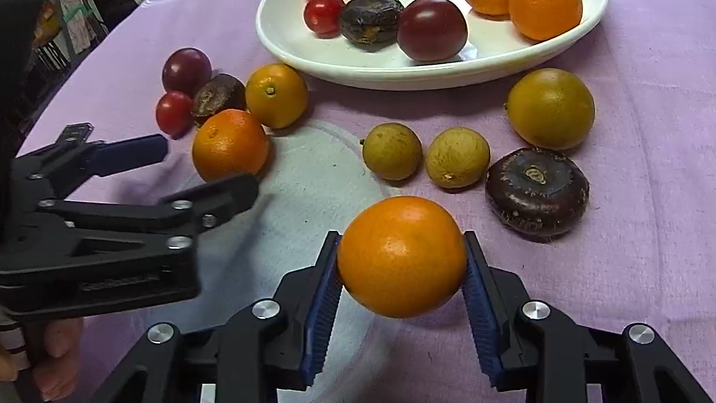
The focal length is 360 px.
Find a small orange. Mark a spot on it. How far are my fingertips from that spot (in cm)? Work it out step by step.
Where the fingertips would meet: at (405, 250), depth ≈ 12.9 cm
Small orange: at (401, 256), depth ≈ 9.4 cm
Ahead = object depth − fingertip depth = 9.4 − 12.9 = -3.5 cm
Right of the fingertips ≈ -0.1 cm
Down from the fingertips ≈ -0.8 cm
Straight-line distance = √(ahead² + right² + down²) = √((-3.5)² + (-0.1)² + (-0.8)²) = 3.6 cm
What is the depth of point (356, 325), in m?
0.129
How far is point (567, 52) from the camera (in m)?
0.203
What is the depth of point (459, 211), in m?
0.153
